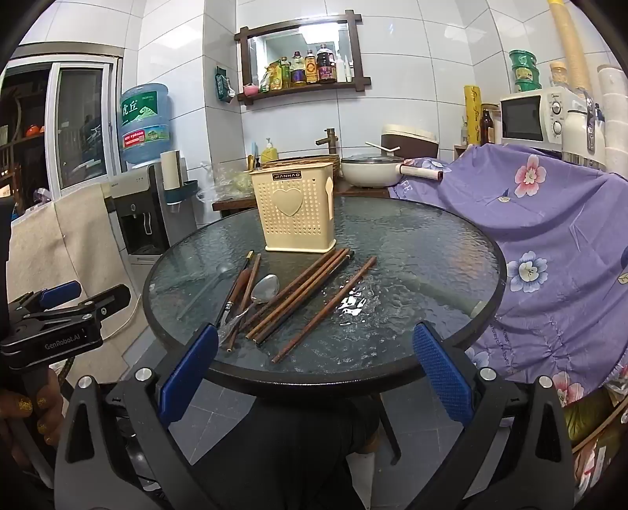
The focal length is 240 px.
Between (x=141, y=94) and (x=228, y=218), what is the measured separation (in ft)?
2.562

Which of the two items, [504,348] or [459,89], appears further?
[459,89]

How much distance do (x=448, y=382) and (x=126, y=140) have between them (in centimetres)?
128.6

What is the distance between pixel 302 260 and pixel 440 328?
257 mm

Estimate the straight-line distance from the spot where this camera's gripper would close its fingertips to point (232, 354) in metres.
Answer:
0.150

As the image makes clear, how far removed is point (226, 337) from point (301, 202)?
0.256m

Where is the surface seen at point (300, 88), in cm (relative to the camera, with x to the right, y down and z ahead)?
(-7.2, -90.9, 111.1)

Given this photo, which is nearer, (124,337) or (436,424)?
(436,424)

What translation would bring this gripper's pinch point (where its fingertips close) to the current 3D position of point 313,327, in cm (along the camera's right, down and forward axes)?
(-0.1, 4.7, 13.4)

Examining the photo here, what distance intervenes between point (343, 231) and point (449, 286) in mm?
285

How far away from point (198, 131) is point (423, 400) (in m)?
1.539

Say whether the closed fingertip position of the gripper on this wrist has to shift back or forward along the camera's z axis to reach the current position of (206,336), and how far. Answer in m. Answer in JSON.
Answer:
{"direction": "back", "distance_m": 0.038}

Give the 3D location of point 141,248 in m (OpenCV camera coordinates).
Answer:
(-0.883, -0.026, 1.013)

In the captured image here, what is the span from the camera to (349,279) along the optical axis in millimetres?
350

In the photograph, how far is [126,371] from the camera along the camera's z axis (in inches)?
35.32

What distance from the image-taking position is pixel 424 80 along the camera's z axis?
1.036 m

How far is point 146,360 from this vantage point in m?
1.018

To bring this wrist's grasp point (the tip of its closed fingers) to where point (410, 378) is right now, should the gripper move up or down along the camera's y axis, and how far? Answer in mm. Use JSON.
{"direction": "down", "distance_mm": 83}

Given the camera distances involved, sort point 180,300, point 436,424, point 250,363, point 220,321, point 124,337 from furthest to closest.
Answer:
point 124,337 → point 436,424 → point 180,300 → point 220,321 → point 250,363

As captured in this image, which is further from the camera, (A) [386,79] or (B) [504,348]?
(A) [386,79]

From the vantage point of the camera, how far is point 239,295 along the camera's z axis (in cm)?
33.0

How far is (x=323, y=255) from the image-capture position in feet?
1.427

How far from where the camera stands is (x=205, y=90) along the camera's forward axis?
2.904 ft

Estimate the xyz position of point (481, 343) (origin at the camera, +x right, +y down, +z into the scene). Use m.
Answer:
(0.516, 0.276, 0.571)

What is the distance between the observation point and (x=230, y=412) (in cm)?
79.1

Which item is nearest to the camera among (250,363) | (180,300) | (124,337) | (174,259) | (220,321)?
(250,363)

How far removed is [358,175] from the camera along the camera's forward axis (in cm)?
95.2
